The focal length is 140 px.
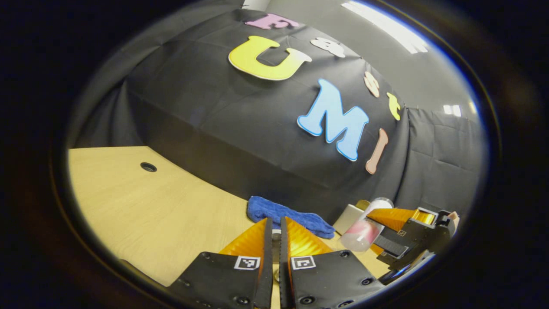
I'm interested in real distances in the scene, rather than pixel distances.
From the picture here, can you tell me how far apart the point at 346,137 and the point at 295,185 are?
1.185 ft

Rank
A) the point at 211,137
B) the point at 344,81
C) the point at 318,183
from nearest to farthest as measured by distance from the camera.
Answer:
the point at 211,137, the point at 318,183, the point at 344,81

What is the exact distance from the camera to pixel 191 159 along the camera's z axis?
0.454 m

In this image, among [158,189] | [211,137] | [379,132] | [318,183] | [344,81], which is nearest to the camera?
[158,189]

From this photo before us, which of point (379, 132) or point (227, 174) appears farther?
point (379, 132)

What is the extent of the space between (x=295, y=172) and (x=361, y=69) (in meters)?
0.986

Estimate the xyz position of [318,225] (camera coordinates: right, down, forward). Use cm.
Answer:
(17.0, 30.6, 44.6)

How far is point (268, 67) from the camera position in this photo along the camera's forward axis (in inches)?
19.15

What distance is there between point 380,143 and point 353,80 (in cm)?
48.3

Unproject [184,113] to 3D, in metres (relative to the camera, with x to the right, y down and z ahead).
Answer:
(-0.340, -0.177, 0.426)

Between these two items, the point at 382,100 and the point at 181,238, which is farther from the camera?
the point at 382,100

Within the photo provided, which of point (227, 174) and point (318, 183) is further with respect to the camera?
point (318, 183)

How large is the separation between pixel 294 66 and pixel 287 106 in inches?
10.10

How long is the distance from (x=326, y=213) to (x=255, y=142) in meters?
0.509

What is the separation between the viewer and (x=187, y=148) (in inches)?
17.55

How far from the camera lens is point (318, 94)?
0.563 meters

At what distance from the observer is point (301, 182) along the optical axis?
549 mm

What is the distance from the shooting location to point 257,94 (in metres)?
0.492

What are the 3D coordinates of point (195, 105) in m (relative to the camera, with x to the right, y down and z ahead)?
(-0.296, -0.211, 0.433)

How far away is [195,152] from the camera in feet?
1.490

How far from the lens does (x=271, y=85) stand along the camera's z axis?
50.4cm

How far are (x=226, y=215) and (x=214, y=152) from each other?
258 mm

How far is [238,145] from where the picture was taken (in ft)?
1.600
